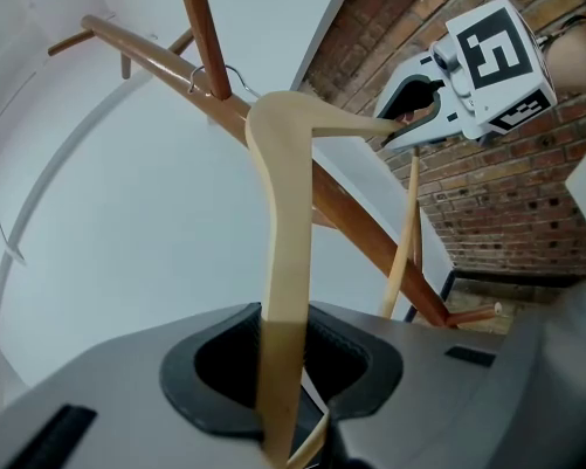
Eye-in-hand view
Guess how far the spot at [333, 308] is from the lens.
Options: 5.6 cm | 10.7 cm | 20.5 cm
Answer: 10.7 cm
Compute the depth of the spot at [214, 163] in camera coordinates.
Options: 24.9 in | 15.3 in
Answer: 24.9 in
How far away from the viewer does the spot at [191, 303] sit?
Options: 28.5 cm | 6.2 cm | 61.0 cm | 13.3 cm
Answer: 61.0 cm
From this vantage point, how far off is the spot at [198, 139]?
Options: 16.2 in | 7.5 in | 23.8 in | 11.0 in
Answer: 23.8 in
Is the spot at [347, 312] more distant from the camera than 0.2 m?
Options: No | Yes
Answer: No
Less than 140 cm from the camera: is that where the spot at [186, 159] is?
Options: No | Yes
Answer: Yes
